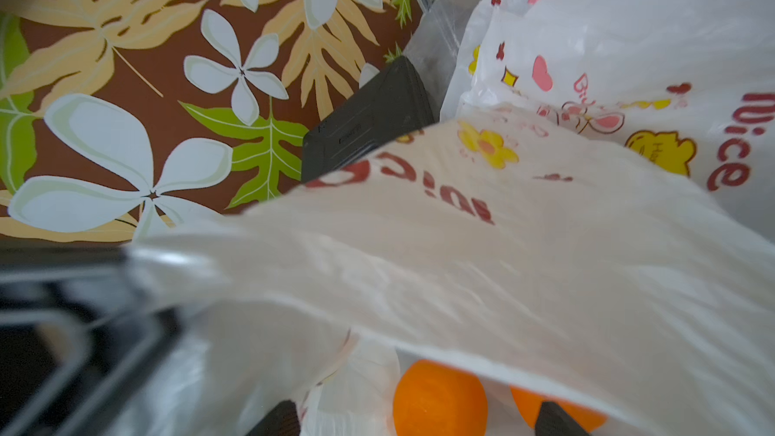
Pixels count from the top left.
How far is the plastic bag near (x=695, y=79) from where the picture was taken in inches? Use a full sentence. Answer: The camera is separated from the plastic bag near (x=695, y=79) by 8.5 in.
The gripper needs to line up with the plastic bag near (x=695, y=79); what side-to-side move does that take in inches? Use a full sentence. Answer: Relative to the jaws, the side-to-side position of the plastic bag near (x=695, y=79) is 8.2 in right.
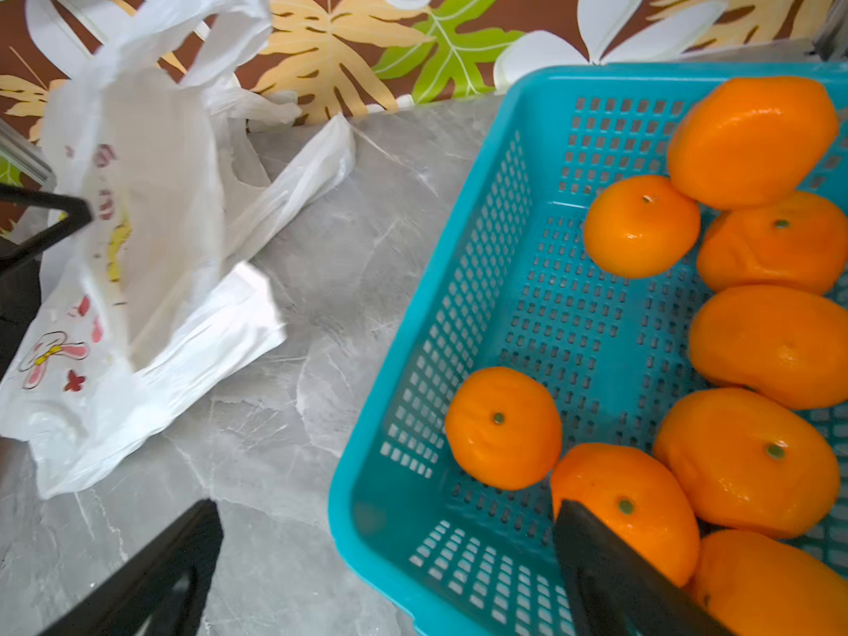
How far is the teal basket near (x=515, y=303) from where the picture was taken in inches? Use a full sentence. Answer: The camera is separated from the teal basket by 12.3 in.
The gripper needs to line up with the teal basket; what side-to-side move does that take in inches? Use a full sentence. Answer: Relative to the jaws, the side-to-side position of the teal basket is 4.4 in right.
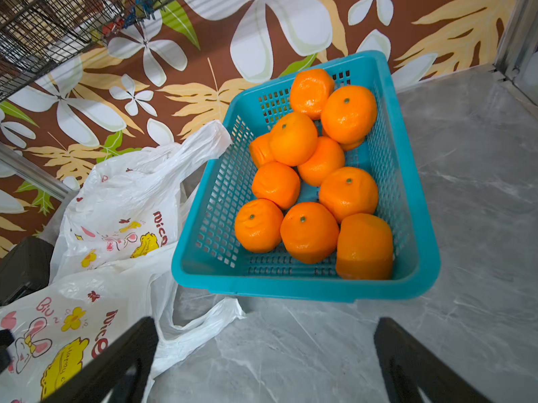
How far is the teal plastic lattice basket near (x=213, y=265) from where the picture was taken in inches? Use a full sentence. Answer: The camera is separated from the teal plastic lattice basket by 11.8 in.
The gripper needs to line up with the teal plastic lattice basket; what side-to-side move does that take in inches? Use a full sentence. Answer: Relative to the jaws, the side-to-side position of the teal plastic lattice basket is 2.8 in left.
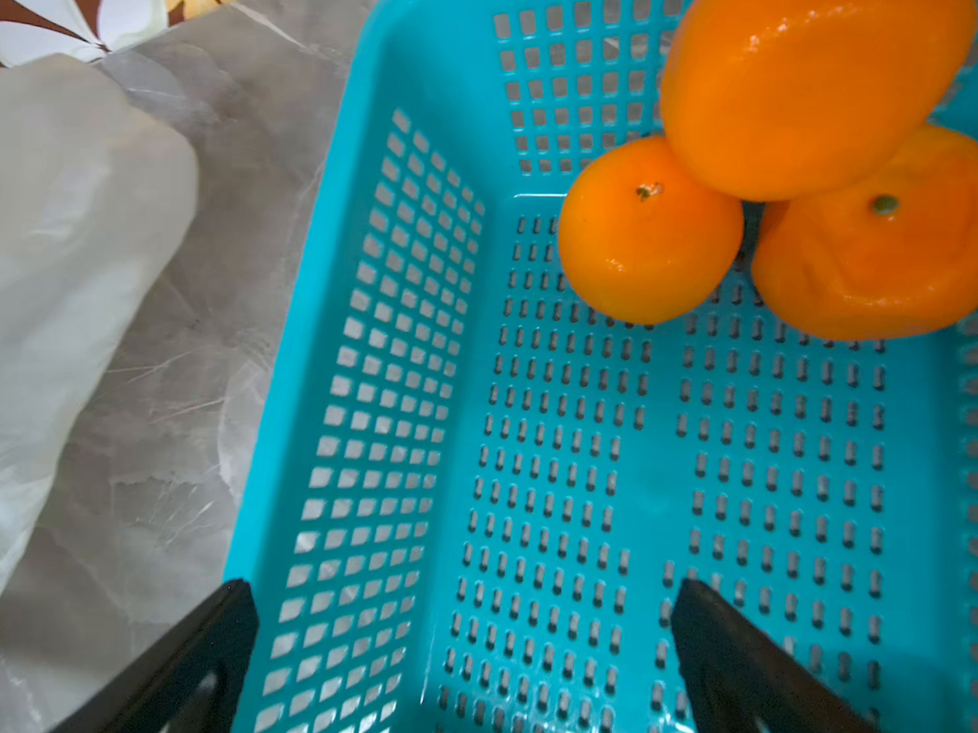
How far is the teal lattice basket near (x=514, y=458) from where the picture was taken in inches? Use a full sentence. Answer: The camera is separated from the teal lattice basket by 8.8 in.
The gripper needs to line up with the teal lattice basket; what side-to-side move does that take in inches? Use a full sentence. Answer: Relative to the jaws, the side-to-side position of the teal lattice basket is 1.0 in right.
